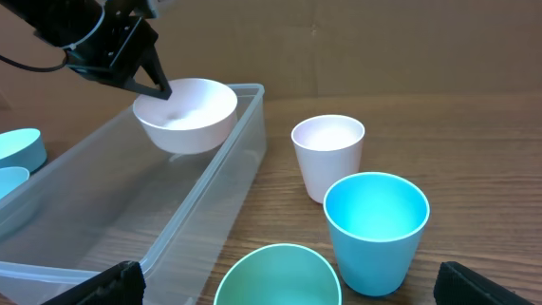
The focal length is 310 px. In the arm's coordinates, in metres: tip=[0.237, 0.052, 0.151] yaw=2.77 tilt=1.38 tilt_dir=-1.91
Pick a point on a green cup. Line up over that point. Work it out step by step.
Green cup: at (278, 301)
Spot straight below the gripper: below the image
Offset right in the image ≈ -0.021 m
Offset up in the image ≈ 0.071 m
Image right, in the arm's axes = (cos(yaw), sin(yaw)) = (cos(2.77), sin(2.77)) = (-0.932, 0.363)
Image up, in the arm's axes = (-sin(yaw), cos(yaw)) = (-0.363, -0.932)
Move = offset right * image right + offset up * image up = -0.021 * (-0.932, 0.363) + 0.071 * (-0.363, -0.932) = (-0.006, -0.074) m
Target = tip + move = (0.237, 0.052) + (-0.006, -0.074) = (0.231, -0.022) m
Distance to move = sqrt((-0.006)^2 + (-0.074)^2) = 0.074 m
Lined up before moving (within 0.02 m)? 0.074 >= 0.02, so no
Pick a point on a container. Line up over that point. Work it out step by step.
Container: at (137, 202)
Spot straight below the gripper: below the image
Offset right in the image ≈ -0.222 m
Offset up in the image ≈ 0.245 m
Image right, in the arm's axes = (cos(yaw), sin(yaw)) = (cos(2.77), sin(2.77)) = (-0.932, 0.363)
Image up, in the arm's axes = (-sin(yaw), cos(yaw)) = (-0.363, -0.932)
Move = offset right * image right + offset up * image up = -0.222 * (-0.932, 0.363) + 0.245 * (-0.363, -0.932) = (0.118, -0.309) m
Target = tip + move = (0.237, 0.052) + (0.118, -0.309) = (0.355, -0.257) m
Distance to move = sqrt(0.118^2 + (-0.309)^2) = 0.331 m
Lined up before moving (within 0.02 m)? 0.331 >= 0.02, so no
